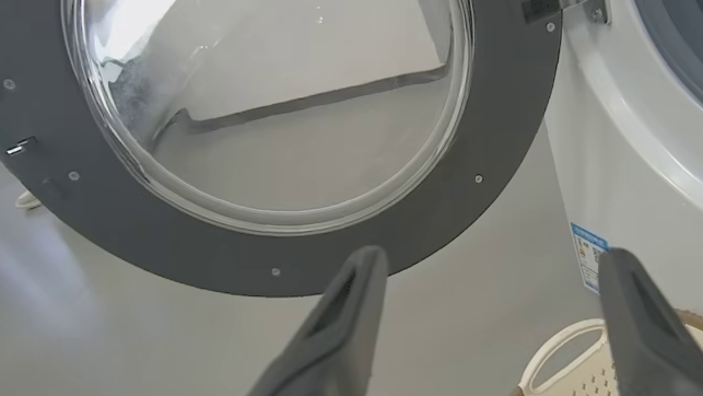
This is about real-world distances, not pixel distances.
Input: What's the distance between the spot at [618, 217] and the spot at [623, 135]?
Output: approx. 0.108 metres
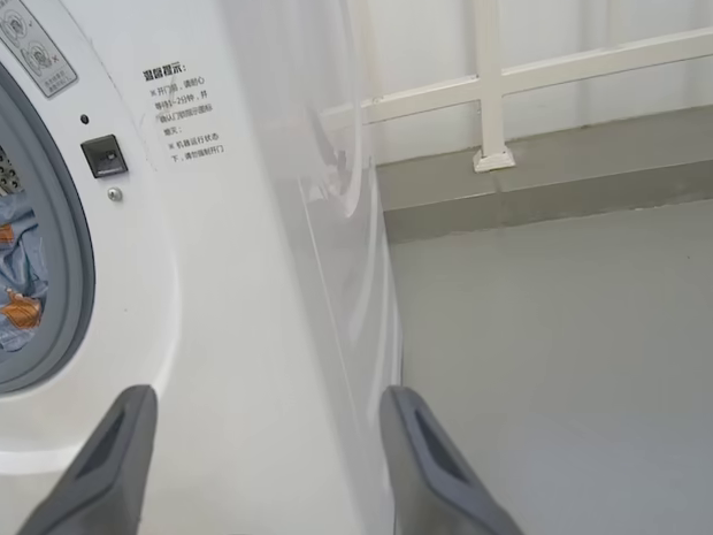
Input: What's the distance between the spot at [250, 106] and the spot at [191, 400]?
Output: approx. 0.199 metres
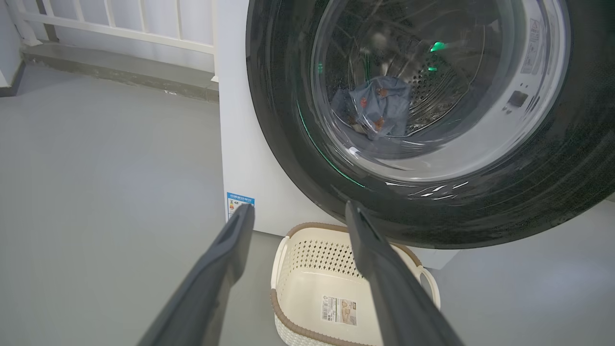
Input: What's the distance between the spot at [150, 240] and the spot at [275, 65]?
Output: approx. 0.469 metres
